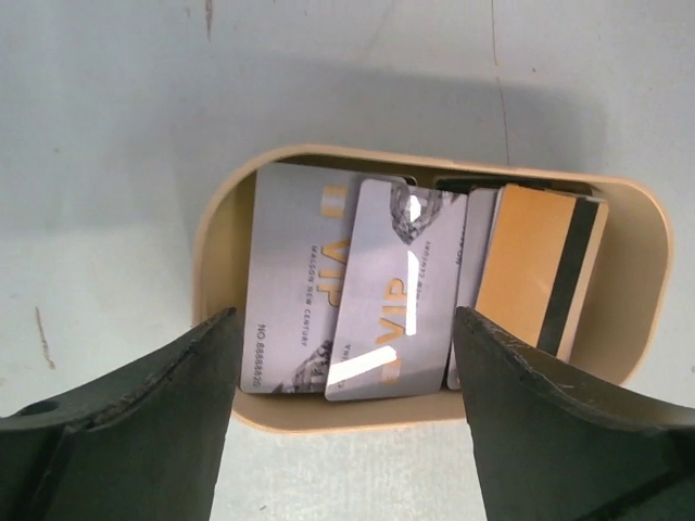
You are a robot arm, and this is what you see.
Between the surface at (610, 486) and the surface at (211, 126), the greater distance from the camera belongs to the surface at (211, 126).
The camera sees the surface at (605, 395) at a depth of 7.8 cm.
From the viewpoint of this photo, the surface at (665, 390) is 27.2 cm away.
Along the camera's viewing axis, the surface at (531, 203) is 18.6 cm out.
From where the picture was taken, the surface at (618, 243) is about 20.4 cm away.
